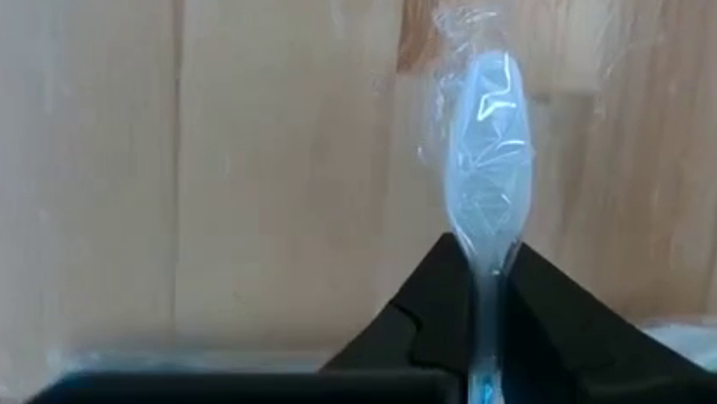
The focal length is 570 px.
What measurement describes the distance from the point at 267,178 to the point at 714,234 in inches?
4.00

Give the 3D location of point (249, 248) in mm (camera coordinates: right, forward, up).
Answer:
(-23, 126, -10)

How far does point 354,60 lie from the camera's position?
11.6cm

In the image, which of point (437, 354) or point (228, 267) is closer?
point (437, 354)

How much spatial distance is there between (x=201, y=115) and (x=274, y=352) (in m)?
0.055

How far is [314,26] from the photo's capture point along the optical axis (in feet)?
0.375

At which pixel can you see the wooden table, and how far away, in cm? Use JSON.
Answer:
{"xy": [79, 107], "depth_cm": 12.0}

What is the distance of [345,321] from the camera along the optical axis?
13.0 cm

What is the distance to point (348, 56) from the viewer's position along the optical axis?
0.116 m

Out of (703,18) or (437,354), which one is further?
(703,18)

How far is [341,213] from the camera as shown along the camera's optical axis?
0.124 metres

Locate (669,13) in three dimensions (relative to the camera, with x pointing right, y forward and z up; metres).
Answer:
(0.066, 0.110, 0.040)

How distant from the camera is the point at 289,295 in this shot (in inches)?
5.08

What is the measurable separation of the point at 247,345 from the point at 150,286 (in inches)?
0.97

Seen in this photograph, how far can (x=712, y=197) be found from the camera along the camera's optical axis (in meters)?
0.120

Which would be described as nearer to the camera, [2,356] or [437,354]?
[437,354]

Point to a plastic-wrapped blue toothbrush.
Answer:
(484,159)

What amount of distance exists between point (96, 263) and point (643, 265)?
0.395 feet

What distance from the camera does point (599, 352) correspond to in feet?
0.200
